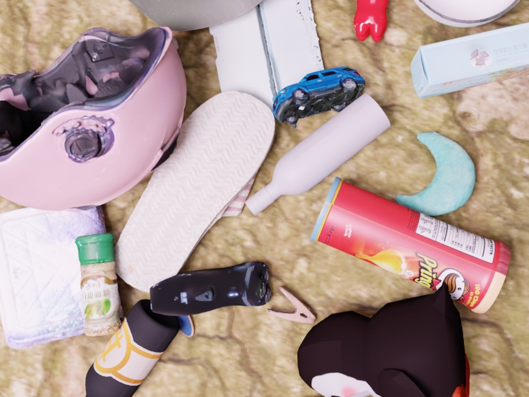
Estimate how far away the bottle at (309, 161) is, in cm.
74.4
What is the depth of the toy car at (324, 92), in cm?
73.7
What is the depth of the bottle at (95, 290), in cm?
69.0
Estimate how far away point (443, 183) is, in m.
0.74
